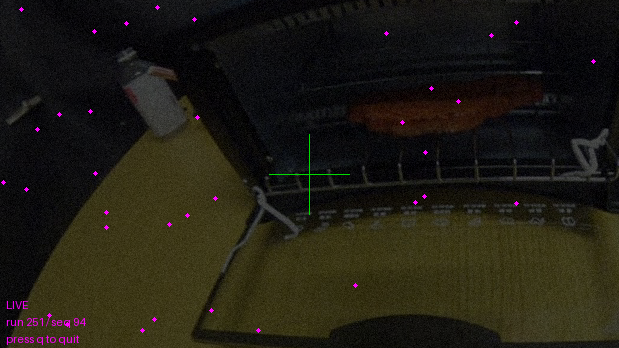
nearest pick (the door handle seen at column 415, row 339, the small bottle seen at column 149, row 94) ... the door handle
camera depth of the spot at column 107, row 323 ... 32 centimetres
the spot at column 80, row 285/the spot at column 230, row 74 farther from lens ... the spot at column 80, row 285
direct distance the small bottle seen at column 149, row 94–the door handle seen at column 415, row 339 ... 52 centimetres
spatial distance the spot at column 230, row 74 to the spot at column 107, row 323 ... 27 centimetres
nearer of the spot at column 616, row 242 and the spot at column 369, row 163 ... the spot at column 616, row 242
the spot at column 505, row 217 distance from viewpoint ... 24 centimetres
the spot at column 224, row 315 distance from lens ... 25 centimetres
